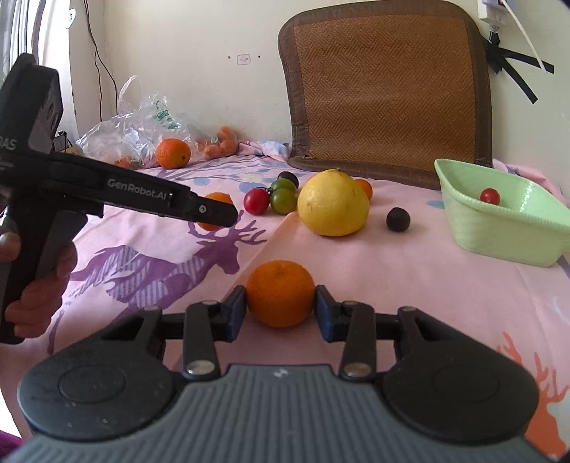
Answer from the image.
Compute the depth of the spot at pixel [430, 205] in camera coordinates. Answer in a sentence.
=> The photo places the spot at pixel [430, 205] at a depth of 11.5in.
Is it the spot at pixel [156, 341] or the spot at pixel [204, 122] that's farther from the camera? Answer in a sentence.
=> From the camera's viewpoint, the farther of the spot at pixel [156, 341] and the spot at pixel [204, 122] is the spot at pixel [204, 122].
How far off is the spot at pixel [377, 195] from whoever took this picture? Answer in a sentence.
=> In camera coordinates, the spot at pixel [377, 195] has a depth of 12.6in.
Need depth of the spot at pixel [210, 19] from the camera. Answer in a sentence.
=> The spot at pixel [210, 19] appears at a camera distance of 18.0in.
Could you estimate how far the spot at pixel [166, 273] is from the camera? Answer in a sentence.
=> Looking through the camera, the spot at pixel [166, 273] is about 8.0in away.
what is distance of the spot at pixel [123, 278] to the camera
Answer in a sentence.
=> The camera sees the spot at pixel [123, 278] at a depth of 7.7in.
